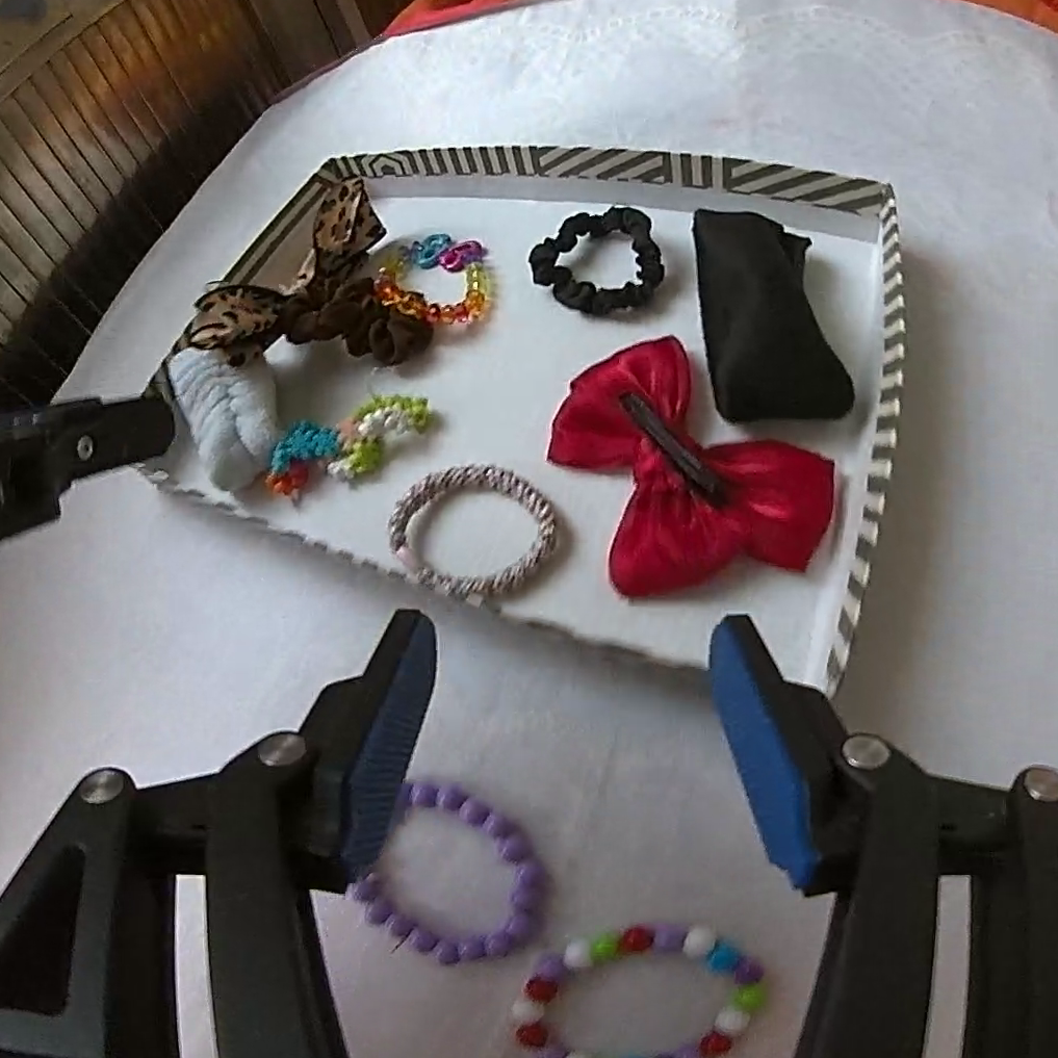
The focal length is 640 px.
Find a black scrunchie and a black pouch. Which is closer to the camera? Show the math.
Black scrunchie: pixel (574, 293), depth: about 27.7 cm
Black pouch: pixel (771, 359), depth: about 21.3 cm
Depths: 21.3 < 27.7
Answer: black pouch
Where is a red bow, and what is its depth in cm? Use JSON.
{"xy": [701, 505], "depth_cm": 20.6}
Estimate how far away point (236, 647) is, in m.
0.229
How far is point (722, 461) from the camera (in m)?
0.215
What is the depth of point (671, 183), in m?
0.291
